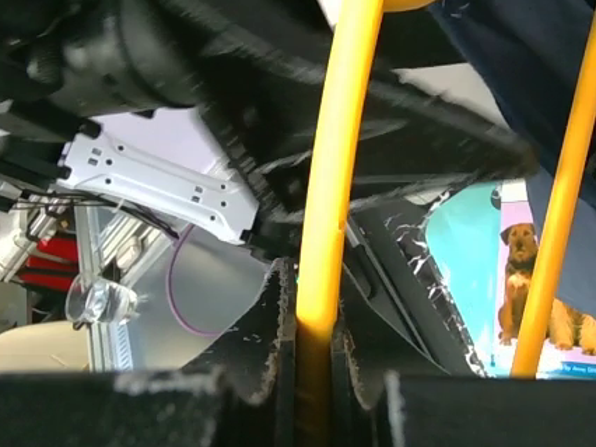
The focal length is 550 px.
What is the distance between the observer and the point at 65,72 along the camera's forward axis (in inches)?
8.77

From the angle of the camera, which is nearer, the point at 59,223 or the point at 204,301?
the point at 204,301

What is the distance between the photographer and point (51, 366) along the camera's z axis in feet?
4.919

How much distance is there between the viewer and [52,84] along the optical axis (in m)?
0.226

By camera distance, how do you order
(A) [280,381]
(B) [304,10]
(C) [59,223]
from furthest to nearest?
(C) [59,223] → (B) [304,10] → (A) [280,381]

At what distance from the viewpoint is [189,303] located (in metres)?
0.881

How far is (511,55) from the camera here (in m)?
0.172

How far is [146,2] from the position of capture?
0.461ft

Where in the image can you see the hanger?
(337, 121)

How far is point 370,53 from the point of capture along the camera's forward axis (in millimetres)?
97

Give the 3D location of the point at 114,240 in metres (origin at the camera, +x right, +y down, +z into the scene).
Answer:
(-0.371, 0.033, 1.124)

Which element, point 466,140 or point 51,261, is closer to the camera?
point 466,140

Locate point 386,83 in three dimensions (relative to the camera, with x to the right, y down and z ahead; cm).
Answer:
(2.4, -3.8, 14.7)

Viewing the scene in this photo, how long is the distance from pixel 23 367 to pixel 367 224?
3.948 ft

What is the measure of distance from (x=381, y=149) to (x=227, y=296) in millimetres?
687

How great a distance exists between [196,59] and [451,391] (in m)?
0.134

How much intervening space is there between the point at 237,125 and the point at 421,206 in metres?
0.494

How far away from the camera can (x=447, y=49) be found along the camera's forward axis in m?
0.205
